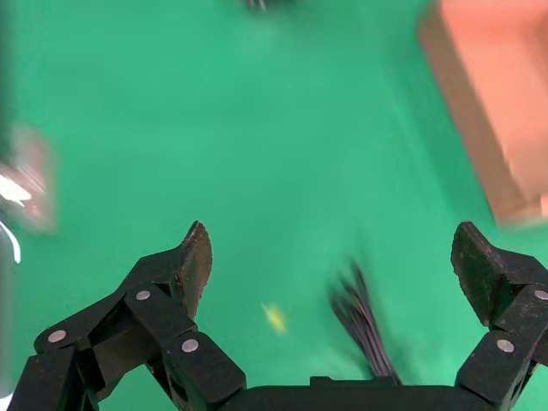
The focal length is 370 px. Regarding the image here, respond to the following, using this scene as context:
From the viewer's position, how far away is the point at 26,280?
0.25 metres

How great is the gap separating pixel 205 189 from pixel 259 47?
15.4 cm

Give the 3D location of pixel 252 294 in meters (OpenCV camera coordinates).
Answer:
(-0.015, 0.063, 0.266)

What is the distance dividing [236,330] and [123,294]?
0.16 metres

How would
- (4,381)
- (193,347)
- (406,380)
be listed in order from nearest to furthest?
(193,347) < (4,381) < (406,380)

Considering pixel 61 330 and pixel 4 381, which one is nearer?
pixel 61 330

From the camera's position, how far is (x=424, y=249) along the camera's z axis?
303mm

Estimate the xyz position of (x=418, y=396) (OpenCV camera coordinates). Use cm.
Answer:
(2.6, 3.5, 6.5)

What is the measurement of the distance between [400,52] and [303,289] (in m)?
0.27

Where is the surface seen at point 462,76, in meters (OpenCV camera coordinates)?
(0.179, -0.122, 0.340)

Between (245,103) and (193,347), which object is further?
(245,103)

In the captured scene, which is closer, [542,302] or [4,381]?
[542,302]

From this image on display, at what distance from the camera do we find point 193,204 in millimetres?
285

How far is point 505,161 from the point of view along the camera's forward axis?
0.30 metres

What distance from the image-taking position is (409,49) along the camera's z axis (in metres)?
0.39

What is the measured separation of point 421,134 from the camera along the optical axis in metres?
0.35

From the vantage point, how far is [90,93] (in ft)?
1.00

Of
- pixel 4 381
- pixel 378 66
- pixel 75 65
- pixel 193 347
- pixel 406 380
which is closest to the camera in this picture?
pixel 193 347

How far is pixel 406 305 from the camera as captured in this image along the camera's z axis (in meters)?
0.28

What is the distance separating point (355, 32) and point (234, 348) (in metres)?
0.32

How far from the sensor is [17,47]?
0.31 metres

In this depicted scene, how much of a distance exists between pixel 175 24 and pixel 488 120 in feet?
0.96

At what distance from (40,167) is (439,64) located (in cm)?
36.7
